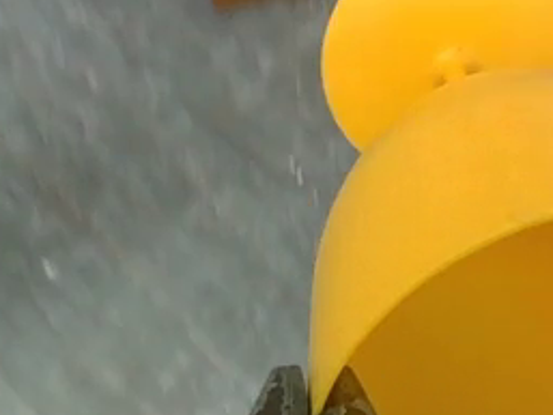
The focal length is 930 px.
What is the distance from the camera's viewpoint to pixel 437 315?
0.180m

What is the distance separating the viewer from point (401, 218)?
0.133 meters

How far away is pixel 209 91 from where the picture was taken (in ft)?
1.628

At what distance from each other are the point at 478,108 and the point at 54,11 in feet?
1.330

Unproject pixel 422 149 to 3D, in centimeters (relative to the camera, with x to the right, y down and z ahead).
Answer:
(2.3, -0.9, 14.7)

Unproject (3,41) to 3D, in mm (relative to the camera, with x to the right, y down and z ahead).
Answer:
(-144, -87, 508)

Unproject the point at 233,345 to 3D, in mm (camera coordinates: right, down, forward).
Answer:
(-20, 66, 443)

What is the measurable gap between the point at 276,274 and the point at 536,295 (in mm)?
284

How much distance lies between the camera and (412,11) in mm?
258

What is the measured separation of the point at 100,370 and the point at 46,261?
2.45 inches

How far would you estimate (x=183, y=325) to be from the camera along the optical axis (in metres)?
0.447

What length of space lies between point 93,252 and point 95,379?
0.208ft

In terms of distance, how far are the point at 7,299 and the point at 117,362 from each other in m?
0.062

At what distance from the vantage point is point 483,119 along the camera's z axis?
0.476 feet

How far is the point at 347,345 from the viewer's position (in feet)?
0.397

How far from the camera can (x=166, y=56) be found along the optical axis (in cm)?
50.5

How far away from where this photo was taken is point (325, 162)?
1.578ft

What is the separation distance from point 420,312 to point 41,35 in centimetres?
37.9
